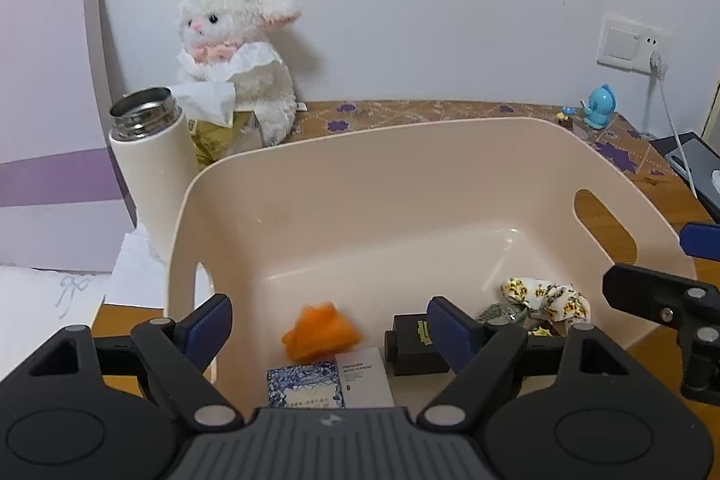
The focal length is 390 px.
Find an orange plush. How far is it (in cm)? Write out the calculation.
Location: (323, 330)
Opposite edges: (282, 343), (348, 320)
Span in the image = √((348 − 282)² + (343 − 320)²) = 70 px
True span ≈ 5.1 cm
Distance = focal length × true span / span in the image = 390 × 5.1 / 70 = 28.4 cm
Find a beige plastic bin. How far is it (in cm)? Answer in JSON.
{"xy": [378, 222], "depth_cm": 32.2}
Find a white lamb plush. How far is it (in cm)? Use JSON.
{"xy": [226, 11], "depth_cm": 40.1}
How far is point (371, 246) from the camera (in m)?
0.336
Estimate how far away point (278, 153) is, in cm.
26.7
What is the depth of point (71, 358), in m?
0.079
